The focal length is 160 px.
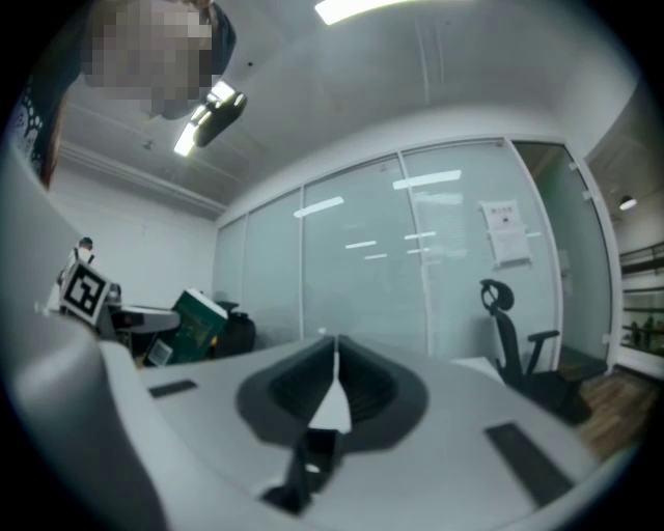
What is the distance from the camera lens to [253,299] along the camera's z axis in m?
1.812

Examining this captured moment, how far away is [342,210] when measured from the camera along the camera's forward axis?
4.613ft

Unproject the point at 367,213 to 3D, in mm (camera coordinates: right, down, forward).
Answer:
(270, -436, 1288)

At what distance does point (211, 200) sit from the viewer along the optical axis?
2.323 meters

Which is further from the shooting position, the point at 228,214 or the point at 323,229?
the point at 228,214

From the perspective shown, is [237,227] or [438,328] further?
[237,227]

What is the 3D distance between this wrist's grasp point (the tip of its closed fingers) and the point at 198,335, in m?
0.222

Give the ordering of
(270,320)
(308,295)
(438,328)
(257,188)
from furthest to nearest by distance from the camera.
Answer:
1. (257,188)
2. (270,320)
3. (308,295)
4. (438,328)

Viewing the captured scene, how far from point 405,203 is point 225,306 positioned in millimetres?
1446

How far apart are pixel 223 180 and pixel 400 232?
11.659ft

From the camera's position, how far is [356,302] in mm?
1226

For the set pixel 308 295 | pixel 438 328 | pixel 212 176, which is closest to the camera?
pixel 438 328

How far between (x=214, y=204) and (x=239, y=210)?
2.168ft

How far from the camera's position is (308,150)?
178.5 cm

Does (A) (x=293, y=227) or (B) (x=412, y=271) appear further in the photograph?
(A) (x=293, y=227)

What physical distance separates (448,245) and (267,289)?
1.826 meters

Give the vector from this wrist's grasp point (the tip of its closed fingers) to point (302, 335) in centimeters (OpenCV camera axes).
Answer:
(-32.0, 64.0, 130.0)

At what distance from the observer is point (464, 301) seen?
869 mm

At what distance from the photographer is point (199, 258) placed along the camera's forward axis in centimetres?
241.9

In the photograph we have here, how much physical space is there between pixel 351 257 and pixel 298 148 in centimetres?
182.1

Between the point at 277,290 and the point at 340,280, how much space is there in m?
0.770

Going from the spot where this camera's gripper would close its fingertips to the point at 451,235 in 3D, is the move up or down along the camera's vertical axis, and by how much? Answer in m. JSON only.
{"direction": "up", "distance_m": 0.254}

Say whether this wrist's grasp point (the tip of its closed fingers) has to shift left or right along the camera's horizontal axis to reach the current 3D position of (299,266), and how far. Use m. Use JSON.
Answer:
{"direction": "left", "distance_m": 0.365}

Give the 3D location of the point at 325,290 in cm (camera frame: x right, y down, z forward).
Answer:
(-9.9, 24.2, 136.8)

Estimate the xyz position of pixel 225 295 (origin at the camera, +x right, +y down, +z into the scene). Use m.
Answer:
(-1.787, 0.505, 2.182)

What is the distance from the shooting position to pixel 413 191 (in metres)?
1.130

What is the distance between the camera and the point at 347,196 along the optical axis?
141.0 cm
